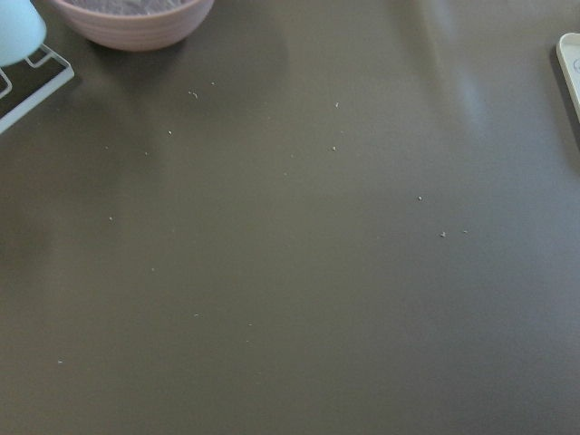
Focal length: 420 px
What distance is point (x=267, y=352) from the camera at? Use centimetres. 38.8 centimetres
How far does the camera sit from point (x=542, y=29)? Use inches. 24.4 inches
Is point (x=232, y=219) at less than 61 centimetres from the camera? Yes
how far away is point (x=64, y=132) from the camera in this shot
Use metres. 0.422 metres
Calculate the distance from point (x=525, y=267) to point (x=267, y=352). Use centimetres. 30.5 centimetres
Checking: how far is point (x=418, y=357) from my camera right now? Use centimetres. 41.4 centimetres
